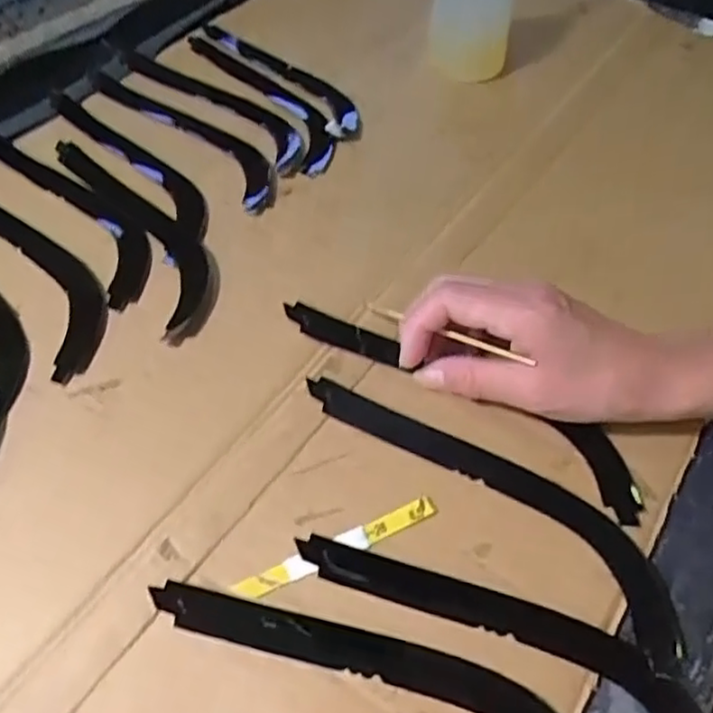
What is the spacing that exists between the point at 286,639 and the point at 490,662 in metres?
0.09

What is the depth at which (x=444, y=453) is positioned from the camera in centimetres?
33.6

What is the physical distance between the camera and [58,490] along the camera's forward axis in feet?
1.04

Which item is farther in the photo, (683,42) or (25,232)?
(683,42)

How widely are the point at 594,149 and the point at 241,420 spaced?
37.4 centimetres

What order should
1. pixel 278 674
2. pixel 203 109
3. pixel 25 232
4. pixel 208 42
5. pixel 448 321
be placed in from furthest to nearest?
pixel 208 42
pixel 203 109
pixel 25 232
pixel 448 321
pixel 278 674

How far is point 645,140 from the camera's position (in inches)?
20.90

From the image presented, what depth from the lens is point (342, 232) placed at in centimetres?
45.2

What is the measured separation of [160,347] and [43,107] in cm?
26.1

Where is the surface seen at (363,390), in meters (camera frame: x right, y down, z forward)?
(0.004, 0.018, 0.357)

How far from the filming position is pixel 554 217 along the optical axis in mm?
520

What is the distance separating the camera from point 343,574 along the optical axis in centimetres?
29.7

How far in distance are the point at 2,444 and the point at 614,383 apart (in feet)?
0.98

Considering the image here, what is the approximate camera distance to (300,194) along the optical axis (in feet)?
1.49

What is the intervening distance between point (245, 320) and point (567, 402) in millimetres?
175

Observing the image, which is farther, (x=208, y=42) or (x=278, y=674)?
(x=208, y=42)

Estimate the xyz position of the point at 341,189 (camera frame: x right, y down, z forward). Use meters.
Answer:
(-0.011, -0.120, 0.481)

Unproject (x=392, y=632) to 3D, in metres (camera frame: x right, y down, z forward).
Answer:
(0.015, 0.118, 0.287)

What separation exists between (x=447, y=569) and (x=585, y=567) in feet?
0.21

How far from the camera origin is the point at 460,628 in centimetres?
28.9

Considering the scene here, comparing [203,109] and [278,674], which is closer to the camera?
[278,674]

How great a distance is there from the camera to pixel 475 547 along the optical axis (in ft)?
1.02

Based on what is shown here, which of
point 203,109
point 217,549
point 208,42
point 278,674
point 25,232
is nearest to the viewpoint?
point 278,674
